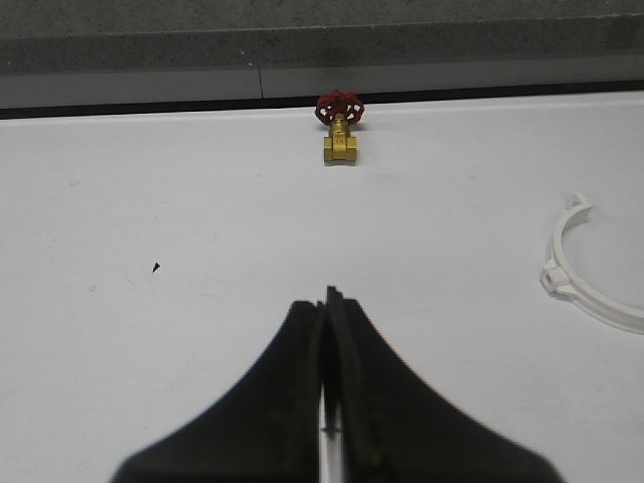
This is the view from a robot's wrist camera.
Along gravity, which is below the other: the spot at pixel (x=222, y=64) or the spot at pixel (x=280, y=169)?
The spot at pixel (x=280, y=169)
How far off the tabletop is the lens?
~13.0in
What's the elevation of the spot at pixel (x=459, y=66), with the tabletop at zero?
~1.6in
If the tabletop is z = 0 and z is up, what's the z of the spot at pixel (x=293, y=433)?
~10.4in
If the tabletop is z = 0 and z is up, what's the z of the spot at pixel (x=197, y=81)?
~1.4in
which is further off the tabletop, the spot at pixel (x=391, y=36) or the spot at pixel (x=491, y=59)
The spot at pixel (x=391, y=36)
